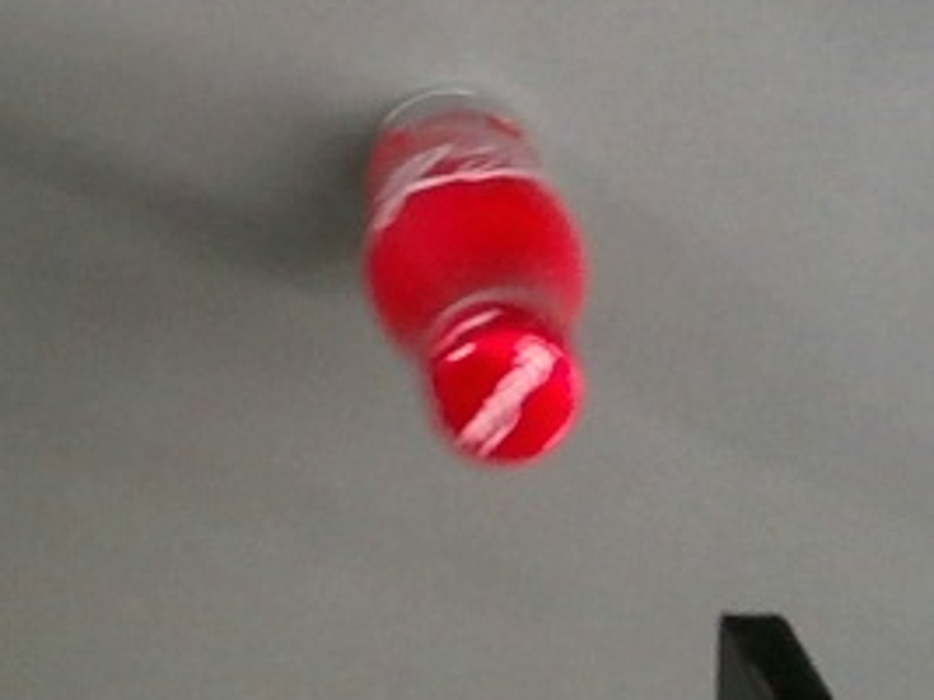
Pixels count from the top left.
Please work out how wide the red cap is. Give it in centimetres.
2.5 cm
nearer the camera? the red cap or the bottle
the red cap
